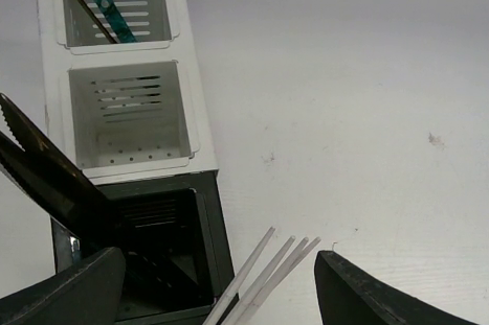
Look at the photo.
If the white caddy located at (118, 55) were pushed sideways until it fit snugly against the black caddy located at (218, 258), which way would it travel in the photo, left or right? right
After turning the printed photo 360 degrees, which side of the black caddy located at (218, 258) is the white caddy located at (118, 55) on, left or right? left
